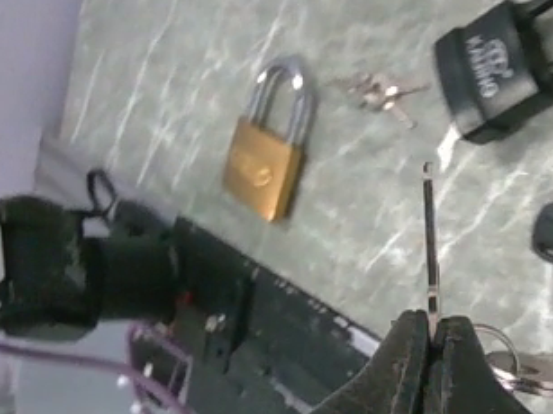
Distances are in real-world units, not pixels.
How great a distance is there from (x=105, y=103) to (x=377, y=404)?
688mm

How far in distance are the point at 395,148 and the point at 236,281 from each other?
0.167 meters

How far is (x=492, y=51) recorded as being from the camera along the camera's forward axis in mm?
355

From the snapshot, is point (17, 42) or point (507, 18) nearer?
point (507, 18)

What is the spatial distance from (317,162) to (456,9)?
138mm

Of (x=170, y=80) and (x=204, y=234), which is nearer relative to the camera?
(x=204, y=234)

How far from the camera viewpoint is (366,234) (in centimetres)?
46.1

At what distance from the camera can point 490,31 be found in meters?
0.359

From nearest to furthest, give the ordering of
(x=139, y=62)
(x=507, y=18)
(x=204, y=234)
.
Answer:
(x=507, y=18), (x=204, y=234), (x=139, y=62)

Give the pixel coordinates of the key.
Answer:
(433, 234)

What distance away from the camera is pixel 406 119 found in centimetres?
43.8

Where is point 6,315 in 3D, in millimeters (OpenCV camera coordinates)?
(-159, 67, 527)

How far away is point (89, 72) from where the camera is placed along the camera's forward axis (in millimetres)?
786

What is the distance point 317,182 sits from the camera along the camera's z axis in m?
0.502

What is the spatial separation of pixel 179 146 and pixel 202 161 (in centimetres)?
3.6

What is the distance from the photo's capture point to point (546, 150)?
35.8cm

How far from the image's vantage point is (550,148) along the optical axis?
357mm

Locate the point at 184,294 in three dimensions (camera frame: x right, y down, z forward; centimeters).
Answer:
(-6.4, 6.5, 60.8)
